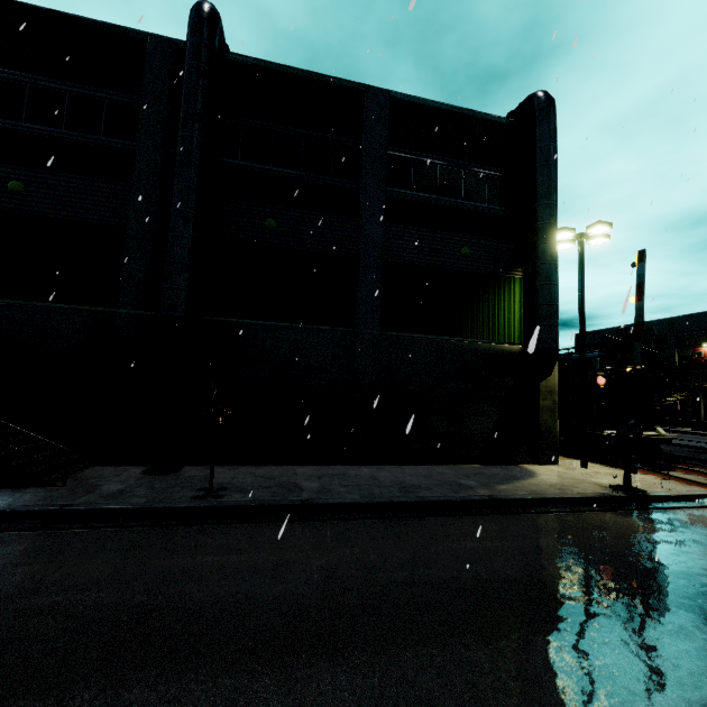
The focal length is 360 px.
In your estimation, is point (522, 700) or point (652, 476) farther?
point (652, 476)

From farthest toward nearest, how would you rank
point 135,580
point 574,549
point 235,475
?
point 235,475
point 574,549
point 135,580

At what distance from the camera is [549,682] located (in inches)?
150

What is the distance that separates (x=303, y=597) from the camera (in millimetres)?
5153

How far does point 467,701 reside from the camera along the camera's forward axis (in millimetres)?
3520

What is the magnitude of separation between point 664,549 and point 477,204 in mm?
13196

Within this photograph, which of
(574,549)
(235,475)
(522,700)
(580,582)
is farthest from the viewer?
(235,475)

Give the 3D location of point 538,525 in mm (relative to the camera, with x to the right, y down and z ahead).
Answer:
(4378, 4091, 8486)

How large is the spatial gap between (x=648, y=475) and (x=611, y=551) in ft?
29.3

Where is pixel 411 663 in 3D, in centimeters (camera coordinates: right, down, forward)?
(64, 346, 398)

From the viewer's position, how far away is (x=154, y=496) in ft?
27.9

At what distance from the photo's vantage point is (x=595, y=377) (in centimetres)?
1230

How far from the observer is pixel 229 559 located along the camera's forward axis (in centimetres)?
618

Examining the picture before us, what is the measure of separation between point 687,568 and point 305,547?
7100 mm

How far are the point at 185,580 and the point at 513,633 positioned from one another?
468cm

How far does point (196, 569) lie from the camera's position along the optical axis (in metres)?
5.80

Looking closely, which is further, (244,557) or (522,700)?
(244,557)

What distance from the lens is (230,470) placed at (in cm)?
1139

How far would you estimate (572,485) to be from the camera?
37.9 ft

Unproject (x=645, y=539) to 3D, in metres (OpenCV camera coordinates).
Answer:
(6.50, 4.14, 7.95)

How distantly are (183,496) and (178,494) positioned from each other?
0.24 meters

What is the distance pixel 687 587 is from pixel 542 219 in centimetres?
1275

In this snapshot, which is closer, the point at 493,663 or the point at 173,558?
the point at 493,663
